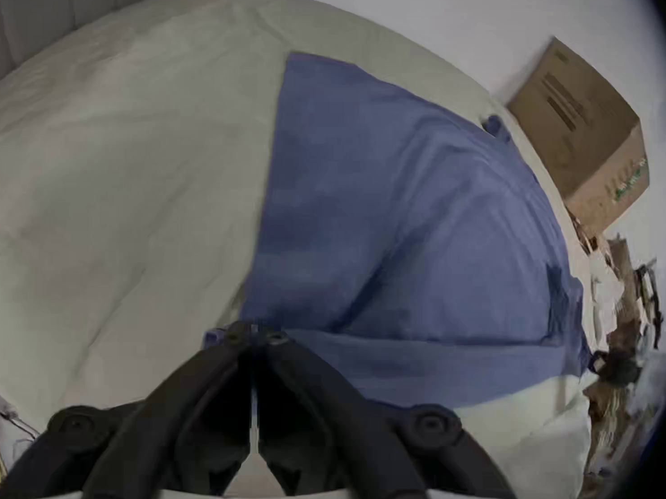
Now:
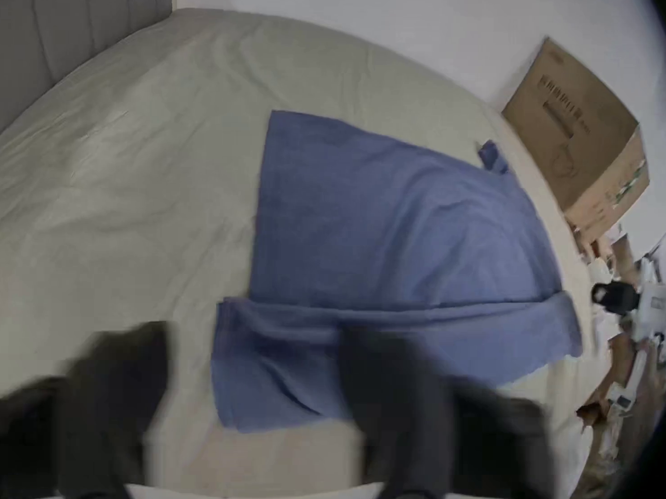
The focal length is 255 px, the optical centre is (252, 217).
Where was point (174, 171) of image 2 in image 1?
[196, 83]
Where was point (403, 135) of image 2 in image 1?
[412, 91]
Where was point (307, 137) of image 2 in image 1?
[322, 74]
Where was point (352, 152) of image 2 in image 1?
[364, 91]
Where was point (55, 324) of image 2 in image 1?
[52, 203]
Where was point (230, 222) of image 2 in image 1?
[250, 121]
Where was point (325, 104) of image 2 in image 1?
[338, 56]
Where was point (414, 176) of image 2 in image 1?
[423, 121]
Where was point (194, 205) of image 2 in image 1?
[215, 106]
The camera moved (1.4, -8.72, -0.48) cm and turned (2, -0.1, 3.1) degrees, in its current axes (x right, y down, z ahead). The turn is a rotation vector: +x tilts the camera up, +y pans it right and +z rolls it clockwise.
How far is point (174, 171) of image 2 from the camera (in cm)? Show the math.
Same point in image 1: (196, 83)
Lens distortion: too large to triangulate
Depth ≈ 26.4 cm
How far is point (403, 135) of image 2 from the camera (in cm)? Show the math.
Same point in image 1: (412, 91)
Lens distortion: too large to triangulate
Depth ≈ 37.0 cm
